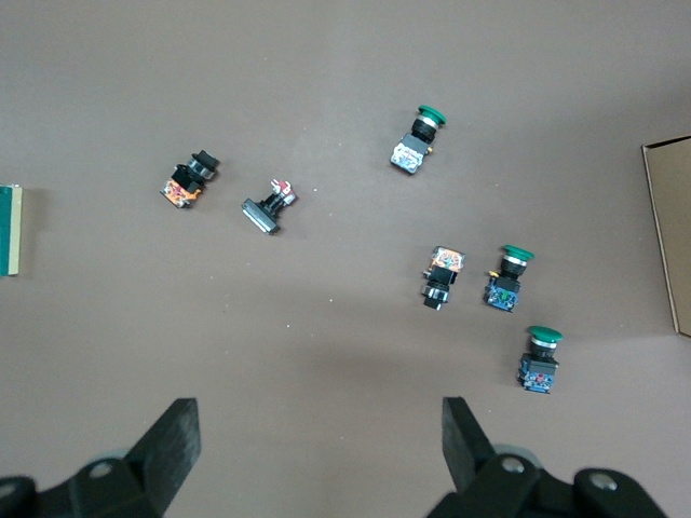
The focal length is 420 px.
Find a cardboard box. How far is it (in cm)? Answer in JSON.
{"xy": [667, 159], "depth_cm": 47.7}
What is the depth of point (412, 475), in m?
0.565
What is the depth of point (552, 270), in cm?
53.2
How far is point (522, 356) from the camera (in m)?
0.542
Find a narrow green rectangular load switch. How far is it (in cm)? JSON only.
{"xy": [11, 193], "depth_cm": 54.7}
